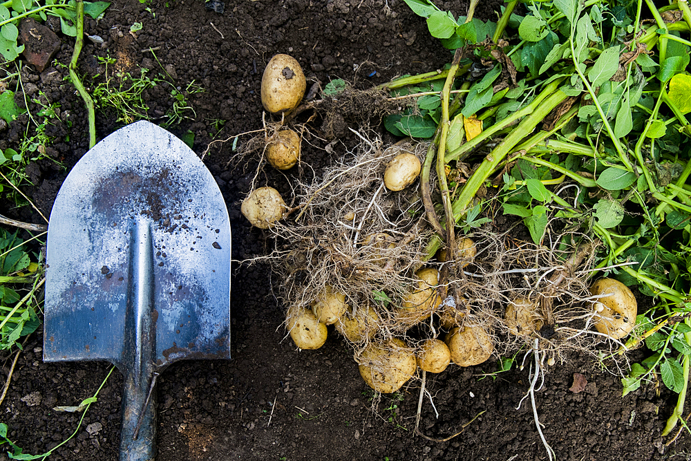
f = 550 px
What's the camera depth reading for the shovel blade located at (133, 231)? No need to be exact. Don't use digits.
five hundred ninety-nine millimetres
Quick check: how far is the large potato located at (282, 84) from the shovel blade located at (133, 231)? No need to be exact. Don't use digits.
two hundred thirty millimetres
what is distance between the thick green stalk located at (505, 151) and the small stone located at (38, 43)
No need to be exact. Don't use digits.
five hundred forty-three millimetres
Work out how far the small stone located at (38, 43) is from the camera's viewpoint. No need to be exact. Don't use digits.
six hundred twenty-nine millimetres
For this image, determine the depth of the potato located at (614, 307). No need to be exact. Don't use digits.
six hundred four millimetres
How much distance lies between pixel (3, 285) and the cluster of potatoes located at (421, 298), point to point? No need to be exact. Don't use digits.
four hundred sixty-seven millimetres
